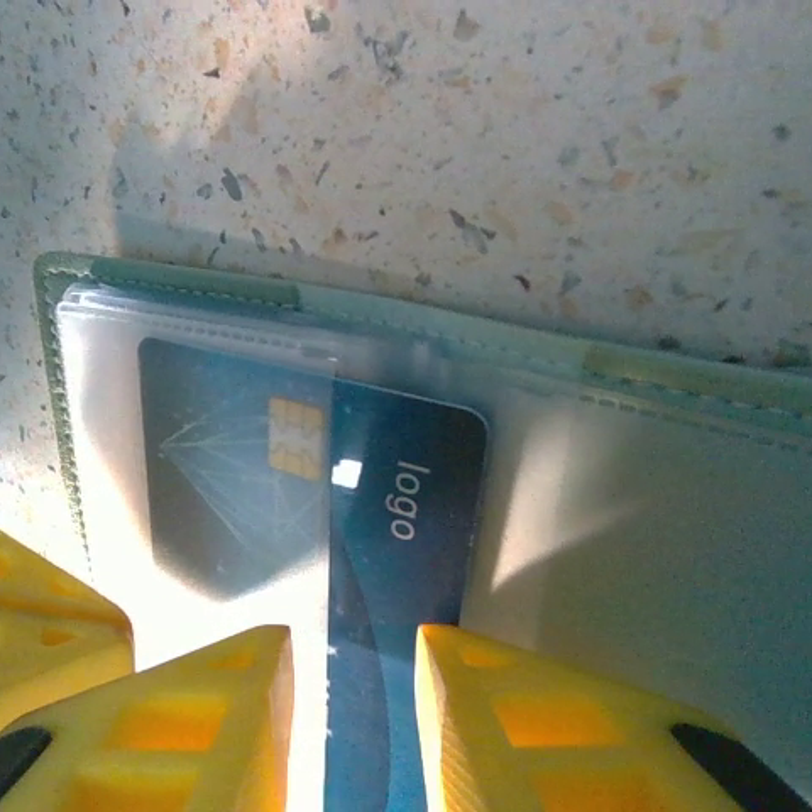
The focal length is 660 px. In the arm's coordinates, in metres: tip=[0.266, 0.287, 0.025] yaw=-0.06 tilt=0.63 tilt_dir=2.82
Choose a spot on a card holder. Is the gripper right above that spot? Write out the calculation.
Card holder: pixel (677, 542)
Where the gripper would land: (373, 640)
Error right in the picture ≈ 0.037 m
Error up in the picture ≈ 0.023 m
Picture right, in the arm's axes = (cos(yaw), sin(yaw)) = (cos(-0.06), sin(-0.06)) = (0.998, -0.060)
Picture up, in the arm's axes = (-sin(yaw), cos(yaw)) = (0.060, 0.998)
Move = error right × picture right + error up × picture up = 0.037 × (0.998, -0.060) + 0.023 × (0.060, 0.998) = (0.038, 0.021) m
Target = tip + move = (0.266, 0.287) + (0.038, 0.021) = (0.304, 0.308) m
Distance to move = √(0.038² + 0.021²) = 0.043 m
Lined up (within 0.02 m)? 0.043 ≥ 0.02, so no
